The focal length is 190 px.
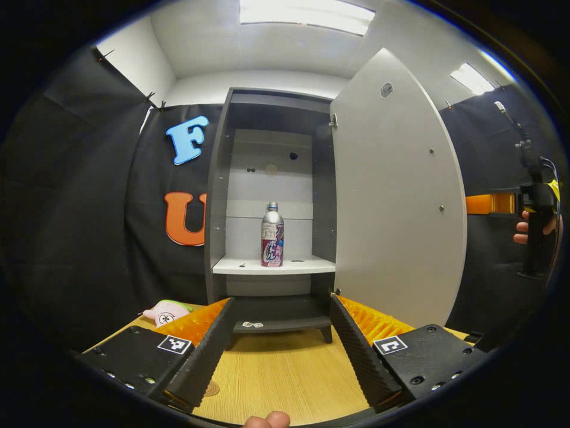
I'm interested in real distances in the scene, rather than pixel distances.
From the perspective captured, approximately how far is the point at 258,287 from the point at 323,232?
12.98 inches

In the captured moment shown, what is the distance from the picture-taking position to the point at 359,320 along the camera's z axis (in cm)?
10.5

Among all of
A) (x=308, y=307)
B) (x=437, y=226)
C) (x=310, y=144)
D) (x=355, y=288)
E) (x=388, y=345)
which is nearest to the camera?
(x=388, y=345)

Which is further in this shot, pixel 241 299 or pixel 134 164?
pixel 134 164

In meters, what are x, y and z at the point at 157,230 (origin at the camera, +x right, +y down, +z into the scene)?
(-0.623, 0.088, 0.770)

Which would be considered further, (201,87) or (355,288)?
(201,87)

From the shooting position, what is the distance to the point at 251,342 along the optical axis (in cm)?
49.3

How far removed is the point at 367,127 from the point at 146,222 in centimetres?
99.6

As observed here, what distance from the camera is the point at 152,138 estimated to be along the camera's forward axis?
2.693 feet

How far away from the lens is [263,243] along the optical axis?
49.6cm

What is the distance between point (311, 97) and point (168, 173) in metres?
0.79

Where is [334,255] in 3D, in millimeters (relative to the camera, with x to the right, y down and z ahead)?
(147, 141, 537)

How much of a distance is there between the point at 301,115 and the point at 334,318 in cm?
66.4

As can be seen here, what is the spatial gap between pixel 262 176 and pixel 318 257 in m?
0.42

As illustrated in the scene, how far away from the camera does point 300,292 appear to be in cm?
67.3

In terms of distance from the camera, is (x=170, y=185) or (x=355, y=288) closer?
(x=355, y=288)

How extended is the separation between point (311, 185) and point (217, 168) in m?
0.43

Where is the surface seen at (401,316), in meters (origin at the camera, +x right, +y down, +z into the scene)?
(0.203, 0.203, 0.239)

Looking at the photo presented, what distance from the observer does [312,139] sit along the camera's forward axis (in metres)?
0.78

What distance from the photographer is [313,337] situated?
0.53 metres

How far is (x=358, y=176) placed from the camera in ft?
1.38

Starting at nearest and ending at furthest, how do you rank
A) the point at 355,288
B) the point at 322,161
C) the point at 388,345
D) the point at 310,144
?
the point at 388,345 < the point at 355,288 < the point at 322,161 < the point at 310,144

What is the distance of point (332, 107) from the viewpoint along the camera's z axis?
1.768 feet
